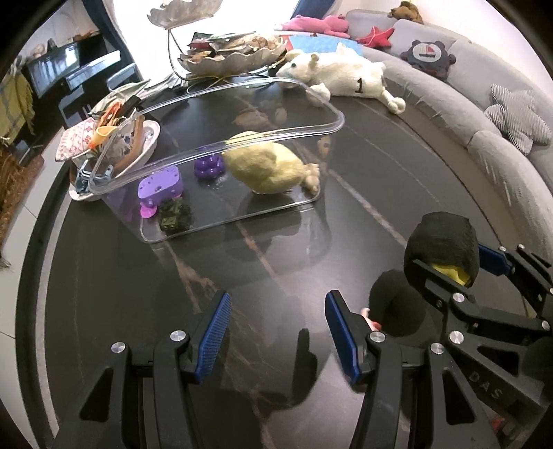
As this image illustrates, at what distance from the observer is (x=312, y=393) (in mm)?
133

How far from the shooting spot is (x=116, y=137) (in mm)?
173

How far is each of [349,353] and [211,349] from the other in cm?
5.7

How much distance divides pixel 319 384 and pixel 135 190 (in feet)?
0.69

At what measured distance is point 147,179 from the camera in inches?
5.36

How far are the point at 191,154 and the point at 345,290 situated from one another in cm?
16.4

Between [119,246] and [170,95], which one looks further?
[170,95]

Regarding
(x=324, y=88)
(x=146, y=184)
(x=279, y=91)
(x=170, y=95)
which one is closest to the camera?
(x=146, y=184)

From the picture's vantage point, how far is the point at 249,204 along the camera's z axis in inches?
8.07

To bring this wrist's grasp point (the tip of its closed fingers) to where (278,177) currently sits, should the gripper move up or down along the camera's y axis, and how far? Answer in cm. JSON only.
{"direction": "up", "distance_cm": 9.1}

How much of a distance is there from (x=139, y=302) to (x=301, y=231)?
17.7 centimetres

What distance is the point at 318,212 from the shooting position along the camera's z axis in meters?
0.22

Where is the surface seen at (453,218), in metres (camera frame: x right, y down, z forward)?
(0.118, -0.014, 0.106)

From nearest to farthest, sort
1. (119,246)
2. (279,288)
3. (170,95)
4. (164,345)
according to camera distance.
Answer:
1. (164,345)
2. (279,288)
3. (119,246)
4. (170,95)

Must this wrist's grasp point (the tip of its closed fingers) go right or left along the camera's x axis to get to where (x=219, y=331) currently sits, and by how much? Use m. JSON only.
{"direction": "left", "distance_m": 0.028}

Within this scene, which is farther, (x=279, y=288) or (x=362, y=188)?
(x=362, y=188)

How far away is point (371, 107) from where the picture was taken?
0.36 m

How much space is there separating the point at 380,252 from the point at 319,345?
10.7cm

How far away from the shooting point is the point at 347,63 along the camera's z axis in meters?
0.33

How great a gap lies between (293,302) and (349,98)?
0.45 meters

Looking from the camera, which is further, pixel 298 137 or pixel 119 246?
pixel 119 246

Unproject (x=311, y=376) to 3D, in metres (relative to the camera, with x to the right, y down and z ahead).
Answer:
(0.027, 0.107, 0.140)

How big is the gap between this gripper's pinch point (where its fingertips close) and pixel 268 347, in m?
0.06

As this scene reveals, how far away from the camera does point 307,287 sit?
0.587 feet

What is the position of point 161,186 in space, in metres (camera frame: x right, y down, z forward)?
(-0.091, -0.043, 0.148)

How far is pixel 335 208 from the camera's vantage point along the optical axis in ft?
0.73

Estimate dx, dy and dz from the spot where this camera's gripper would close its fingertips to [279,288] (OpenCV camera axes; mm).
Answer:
(2, 6, 49)
